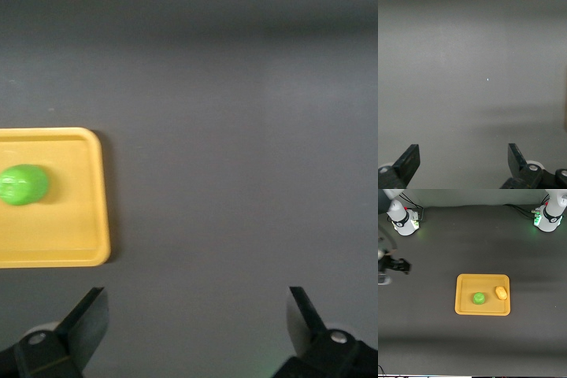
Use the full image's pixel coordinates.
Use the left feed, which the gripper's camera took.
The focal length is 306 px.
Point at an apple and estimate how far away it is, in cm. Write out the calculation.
Location: (22, 184)
Edges: (21, 164), (21, 205)
Span in the image = 205 − 164 = 41 px
Actual span ≈ 7.3 cm
Distance = focal length × actual span / span in the image = 306 × 7.3 / 41 = 54.5 cm
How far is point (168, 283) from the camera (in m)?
0.63
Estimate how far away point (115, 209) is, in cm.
59.5
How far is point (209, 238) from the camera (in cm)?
61.1
